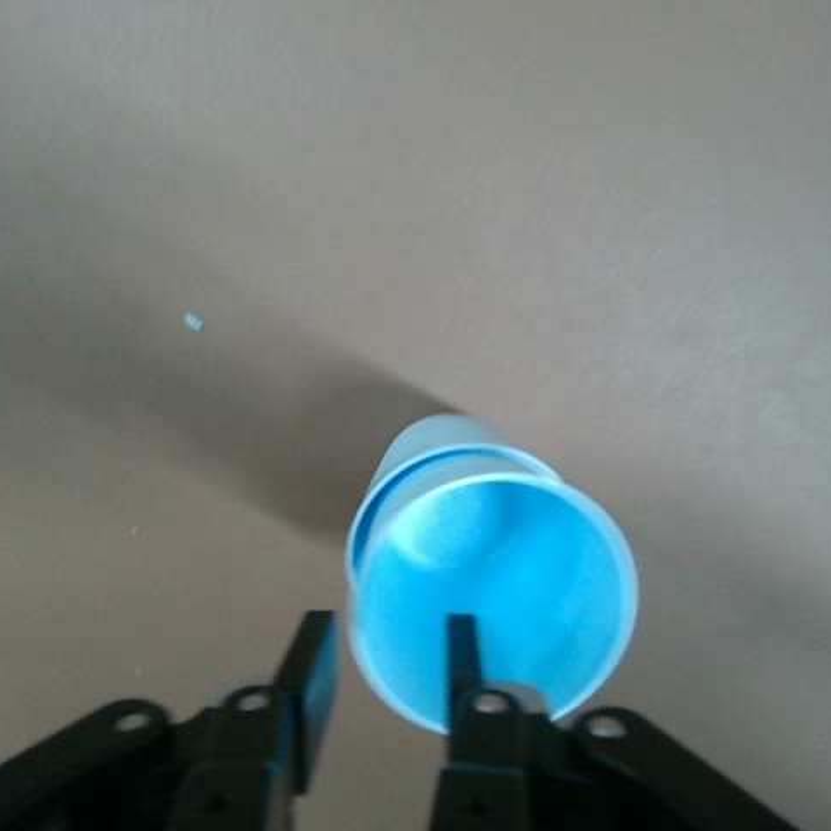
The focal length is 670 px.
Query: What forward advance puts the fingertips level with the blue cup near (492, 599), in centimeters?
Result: 9.3 centimeters
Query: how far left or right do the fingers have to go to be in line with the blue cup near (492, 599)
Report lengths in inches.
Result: 1.3 inches to the right
